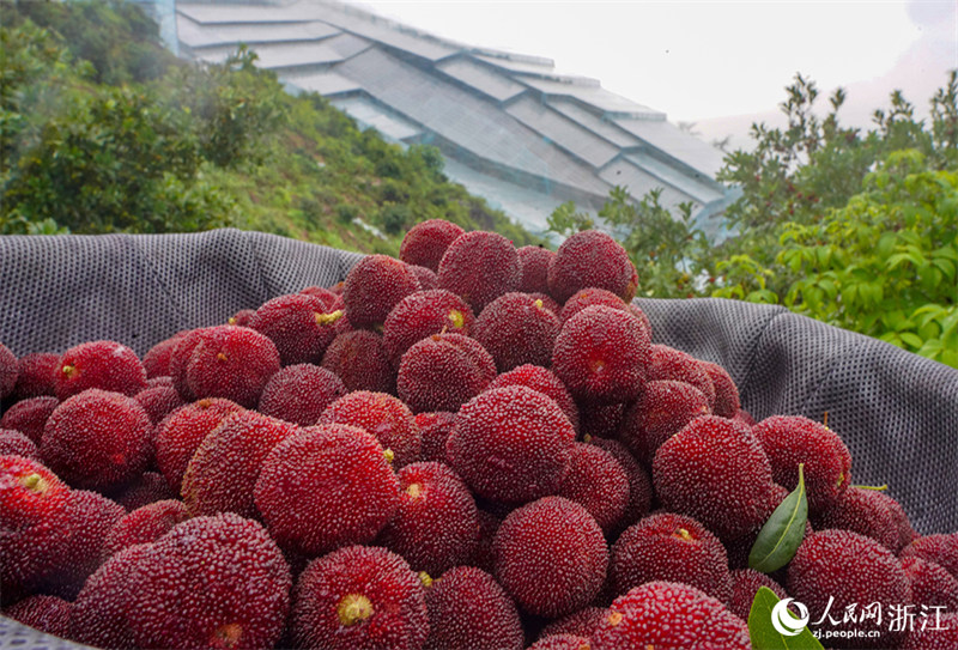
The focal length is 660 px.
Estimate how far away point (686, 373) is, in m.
0.21
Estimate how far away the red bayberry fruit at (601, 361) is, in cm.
19.0
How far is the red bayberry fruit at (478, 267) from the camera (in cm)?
23.7
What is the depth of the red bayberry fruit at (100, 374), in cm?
21.9
